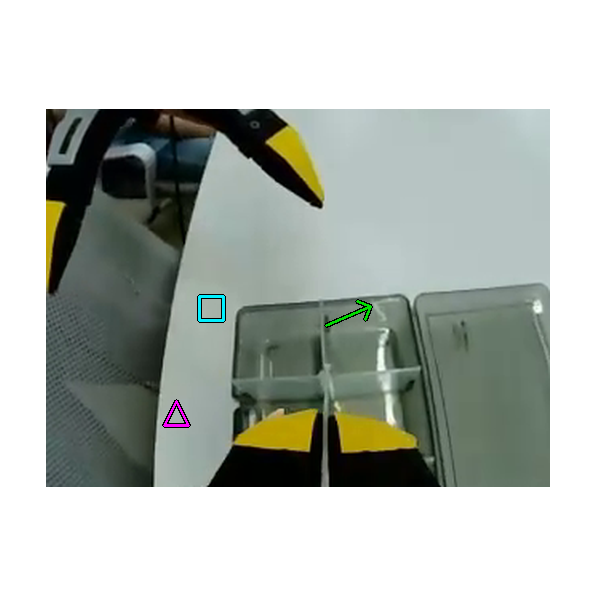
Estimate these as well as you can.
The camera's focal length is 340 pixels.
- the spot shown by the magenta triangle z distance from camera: 239 millimetres
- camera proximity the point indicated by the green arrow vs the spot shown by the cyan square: The point indicated by the green arrow
